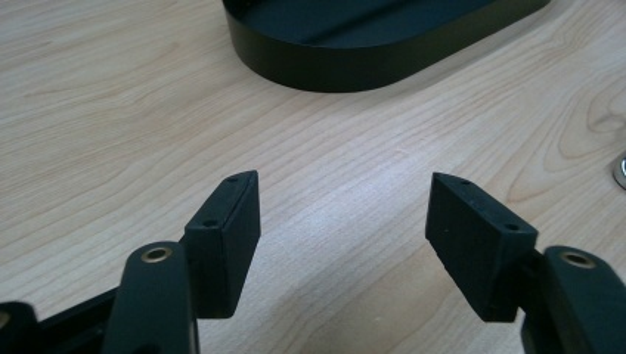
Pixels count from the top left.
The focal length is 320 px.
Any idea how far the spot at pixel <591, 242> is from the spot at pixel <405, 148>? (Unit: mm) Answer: The distance is about 89 mm.
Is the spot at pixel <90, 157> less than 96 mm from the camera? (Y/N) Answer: N
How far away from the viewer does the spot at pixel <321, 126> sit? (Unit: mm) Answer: Maybe 178 mm.
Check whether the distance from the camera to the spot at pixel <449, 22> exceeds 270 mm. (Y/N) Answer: N
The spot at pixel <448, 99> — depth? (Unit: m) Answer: It's 0.190 m away.
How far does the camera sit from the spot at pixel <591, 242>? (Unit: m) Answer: 0.136 m.
